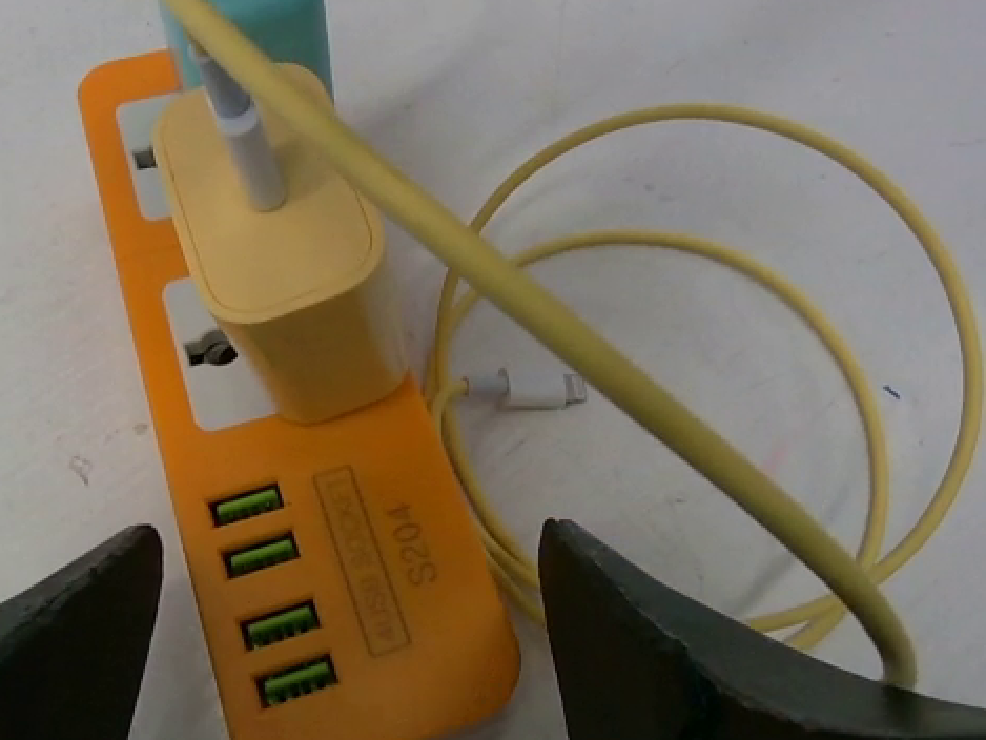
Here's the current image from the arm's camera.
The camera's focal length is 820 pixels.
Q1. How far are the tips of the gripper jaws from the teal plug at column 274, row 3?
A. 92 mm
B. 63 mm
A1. A

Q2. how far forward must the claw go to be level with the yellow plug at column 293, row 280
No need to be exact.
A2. 7 mm.

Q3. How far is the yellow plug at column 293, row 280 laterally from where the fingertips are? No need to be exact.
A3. 6 mm left.

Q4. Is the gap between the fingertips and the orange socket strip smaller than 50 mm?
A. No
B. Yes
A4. B

